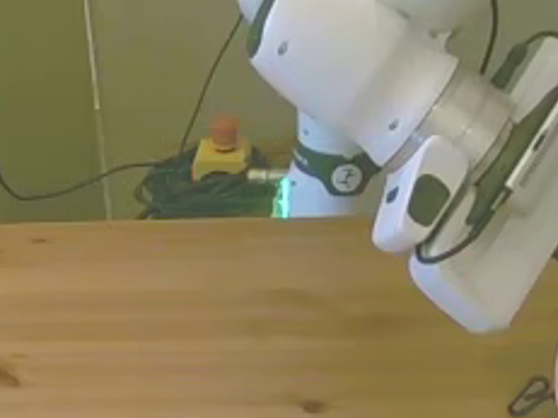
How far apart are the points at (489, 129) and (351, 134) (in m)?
0.088
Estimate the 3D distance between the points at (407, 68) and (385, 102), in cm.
2.5
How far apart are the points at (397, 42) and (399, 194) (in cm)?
9.8
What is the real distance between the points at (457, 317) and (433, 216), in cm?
7.5
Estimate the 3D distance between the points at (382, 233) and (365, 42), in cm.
12.8
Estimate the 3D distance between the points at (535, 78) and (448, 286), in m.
0.157
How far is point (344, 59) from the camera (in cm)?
60.7
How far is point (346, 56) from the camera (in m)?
0.607
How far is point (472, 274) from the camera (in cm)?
62.5
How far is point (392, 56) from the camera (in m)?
0.609
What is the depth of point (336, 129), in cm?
63.6
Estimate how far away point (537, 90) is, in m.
0.643
